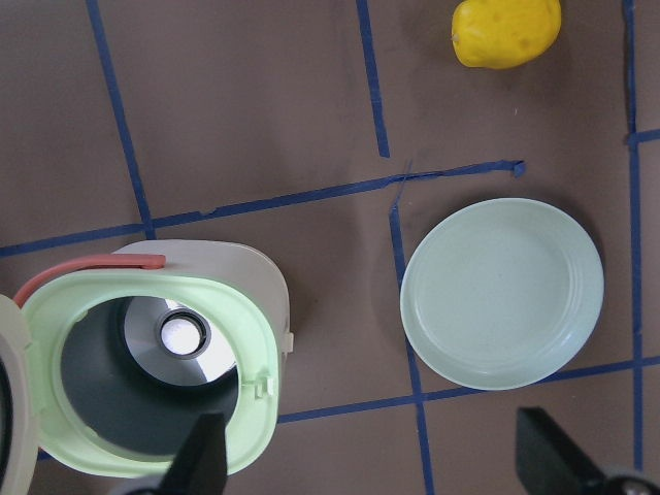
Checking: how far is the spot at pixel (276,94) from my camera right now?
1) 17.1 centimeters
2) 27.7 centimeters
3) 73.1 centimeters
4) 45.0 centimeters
4
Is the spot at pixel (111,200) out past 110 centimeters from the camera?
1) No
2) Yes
1
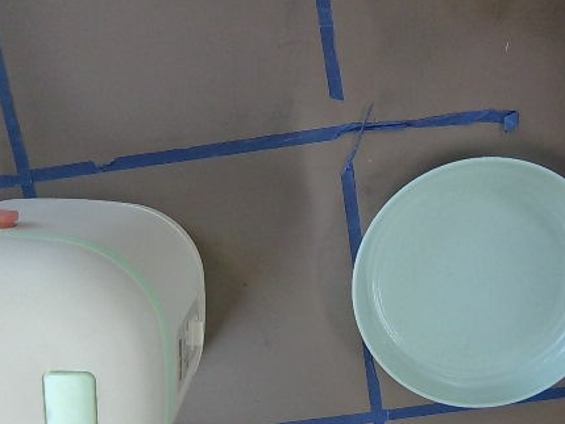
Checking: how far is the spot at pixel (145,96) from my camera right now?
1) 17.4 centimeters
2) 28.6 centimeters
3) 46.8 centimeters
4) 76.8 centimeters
3
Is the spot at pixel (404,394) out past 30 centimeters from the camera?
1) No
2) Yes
2
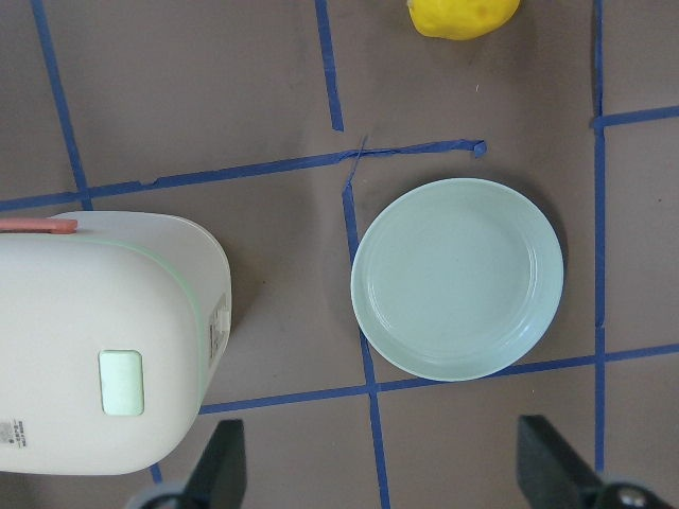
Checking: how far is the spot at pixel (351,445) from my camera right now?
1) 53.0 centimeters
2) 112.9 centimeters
1
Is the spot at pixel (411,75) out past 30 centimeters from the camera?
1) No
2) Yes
2
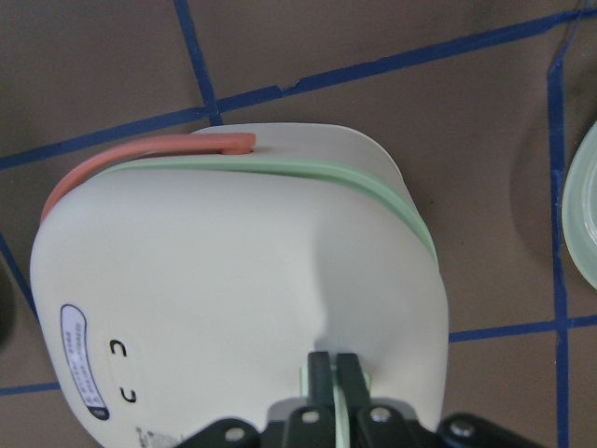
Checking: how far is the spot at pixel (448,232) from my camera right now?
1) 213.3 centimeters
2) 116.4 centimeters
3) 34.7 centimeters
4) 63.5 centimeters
3
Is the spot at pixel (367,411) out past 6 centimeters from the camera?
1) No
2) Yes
2
